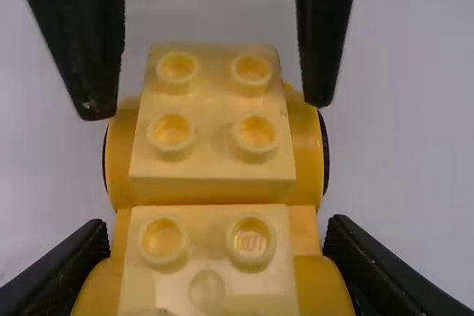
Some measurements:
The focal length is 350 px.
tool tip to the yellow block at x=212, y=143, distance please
3.7 centimeters
